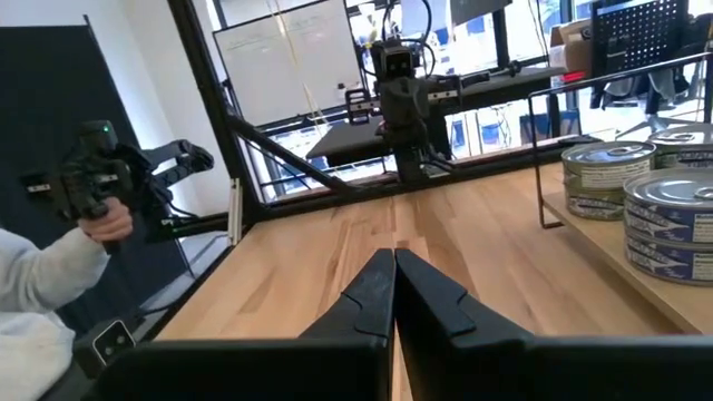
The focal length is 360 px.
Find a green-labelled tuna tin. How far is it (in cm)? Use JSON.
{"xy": [599, 163], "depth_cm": 37.0}
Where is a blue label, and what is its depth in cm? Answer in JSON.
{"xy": [674, 224], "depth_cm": 26.1}
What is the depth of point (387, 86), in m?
0.551
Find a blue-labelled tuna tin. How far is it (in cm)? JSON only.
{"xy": [674, 261], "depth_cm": 26.9}
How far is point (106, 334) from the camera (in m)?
0.407
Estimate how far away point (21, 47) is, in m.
1.789
